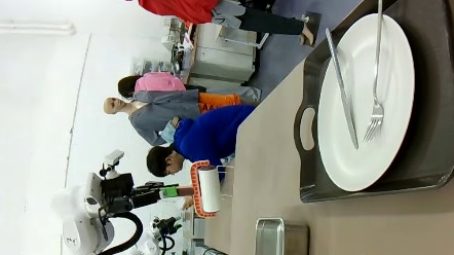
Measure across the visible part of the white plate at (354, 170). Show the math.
Physical size ≈ 21.1 cm
Edges: (351, 190), (375, 44)
Size in the image = √((375 − 351)² + (190 − 44)²) = 148 px
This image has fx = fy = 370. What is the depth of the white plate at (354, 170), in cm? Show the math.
Depth = focal length × physical size / size in the image = 370 × 21.1 / 148 = 52.8 cm
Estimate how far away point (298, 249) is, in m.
0.67
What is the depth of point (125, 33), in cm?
509.2
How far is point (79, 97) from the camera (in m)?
4.76
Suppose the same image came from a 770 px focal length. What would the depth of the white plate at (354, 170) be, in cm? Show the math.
Depth = focal length × physical size / size in the image = 770 × 21.1 / 148 = 109.8 cm
